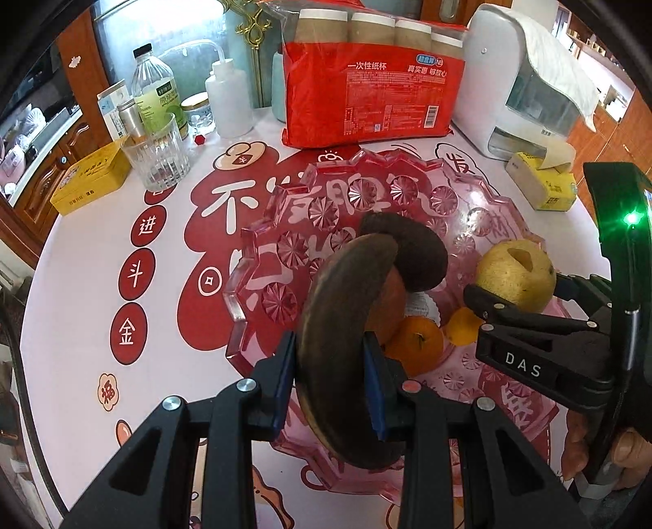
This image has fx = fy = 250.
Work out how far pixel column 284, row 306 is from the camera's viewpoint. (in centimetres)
around 16.5 cm
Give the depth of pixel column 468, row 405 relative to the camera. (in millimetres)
around 69 mm
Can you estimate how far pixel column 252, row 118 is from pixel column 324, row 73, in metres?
around 0.167 m
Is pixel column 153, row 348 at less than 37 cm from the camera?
yes
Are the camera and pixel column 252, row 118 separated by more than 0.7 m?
no
